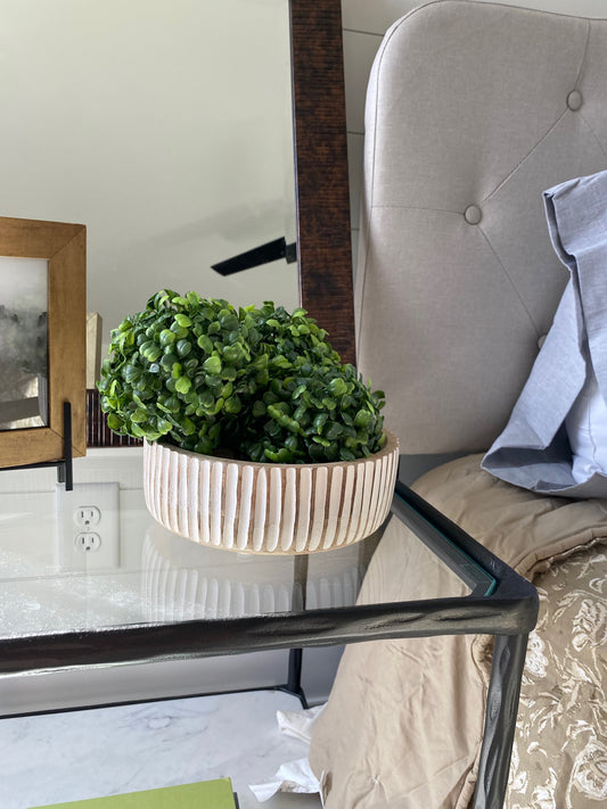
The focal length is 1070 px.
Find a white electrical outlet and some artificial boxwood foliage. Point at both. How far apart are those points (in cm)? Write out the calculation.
White electrical outlet: pixel (88, 527), depth ~ 127.1 cm
Artificial boxwood foliage: pixel (237, 384), depth ~ 115.8 cm
Gap across the image ~ 25.0 cm
Depth gap = 127.1 - 115.8 = 11.3 cm
Distance = sqrt(gap across the image**2 + depth gap**2) = sqrt(25.0**2 + 11.3**2) = 27.4 cm
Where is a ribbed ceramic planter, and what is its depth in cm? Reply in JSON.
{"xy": [269, 500], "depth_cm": 112.1}
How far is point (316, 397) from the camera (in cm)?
114.5
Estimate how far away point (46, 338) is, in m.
1.329
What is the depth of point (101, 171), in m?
1.558
